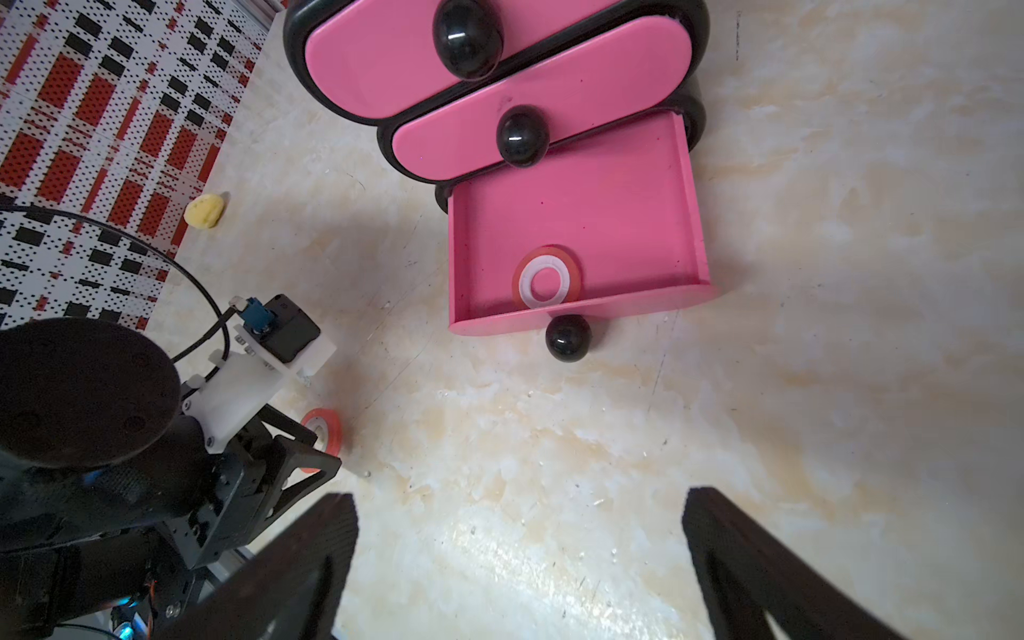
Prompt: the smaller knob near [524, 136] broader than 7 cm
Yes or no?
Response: No.

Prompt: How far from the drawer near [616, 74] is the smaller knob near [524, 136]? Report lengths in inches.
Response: 2.2 in.

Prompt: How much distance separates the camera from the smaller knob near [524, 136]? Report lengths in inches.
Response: 7.8 in.

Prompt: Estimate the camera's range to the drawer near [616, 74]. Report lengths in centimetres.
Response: 18.7 cm.

